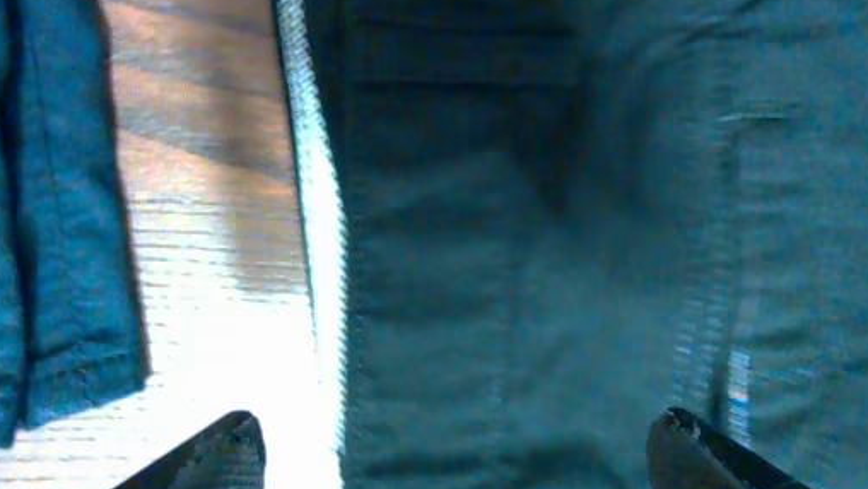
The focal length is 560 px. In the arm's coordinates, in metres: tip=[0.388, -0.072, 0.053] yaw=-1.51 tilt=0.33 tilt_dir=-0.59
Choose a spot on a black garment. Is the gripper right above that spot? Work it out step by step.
Black garment: at (656, 123)
Spot straight below the gripper: (411, 320)
Offset right in the image ~ 0.070 m
Offset up in the image ~ 0.055 m
Image right, in the arm's axes = (cos(yaw), sin(yaw)) = (cos(-1.51), sin(-1.51)) = (0.061, -0.998)
Image up, in the arm's axes = (-sin(yaw), cos(yaw)) = (0.998, 0.061)
Move = offset right * image right + offset up * image up = 0.070 * (0.061, -0.998) + 0.055 * (0.998, 0.061) = (0.059, -0.067) m
New position = tip + move = (0.388, -0.072) + (0.059, -0.067) = (0.447, -0.139) m
Length of the move = sqrt(0.059**2 + (-0.067)**2) = 0.089 m
Lined up (within 0.02 m)? 0.089 >= 0.02, so no
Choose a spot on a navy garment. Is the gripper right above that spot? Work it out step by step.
Navy garment: at (23, 310)
Spot straight below the gripper: (411, 320)
Offset right in the image ~ -0.086 m
Offset up in the image ~ 0.013 m
Image right, in the arm's axes = (cos(yaw), sin(yaw)) = (cos(-1.51), sin(-1.51)) = (0.061, -0.998)
Image up, in the arm's axes = (-sin(yaw), cos(yaw)) = (0.998, 0.061)
Move = offset right * image right + offset up * image up = -0.086 * (0.061, -0.998) + 0.013 * (0.998, 0.061) = (0.008, 0.087) m
New position = tip + move = (0.388, -0.072) + (0.008, 0.087) = (0.396, 0.015) m
Length of the move = sqrt(0.008**2 + 0.087**2) = 0.087 m
Lined up (within 0.02 m)? 0.087 >= 0.02, so no
